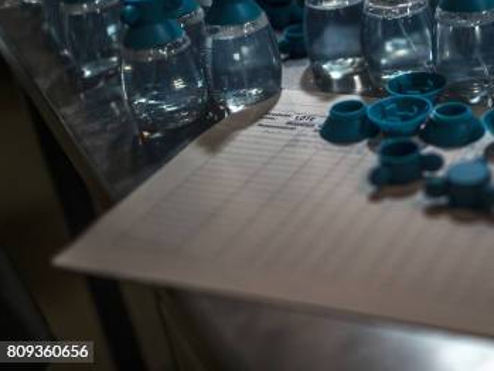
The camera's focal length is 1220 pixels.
Q: Tell me the distance between the blue plastic cap at x=399, y=115 and the paper form at x=361, y=242. (in mm)
A: Roughly 116 millimeters.
Q: Tell me the distance between the loose blue cap at x=466, y=186 and the spot at pixel x=232, y=135. (in mm)
A: Roughly 162 millimeters.
Q: Tell me the distance between the spot at pixel x=205, y=91 and the spot at pixel x=245, y=46. (in mm)
A: Roughly 38 millimeters.
Q: Depth ordering question: the blue plastic cap at x=399, y=115 in front of the paper form relative to the camera?
A: No.
Q: Camera-to-loose blue cap at x=466, y=186 range (mm)?
A: The loose blue cap at x=466, y=186 sits about 595 millimeters away.
Q: Please identify which of the spot at pixel x=105, y=33 and the spot at pixel x=232, y=135 is nearest the camera.
A: It's the spot at pixel x=232, y=135.
Q: How far is the spot at pixel x=205, y=91 from me, looking through this camera (mm)?
A: About 731 millimeters.
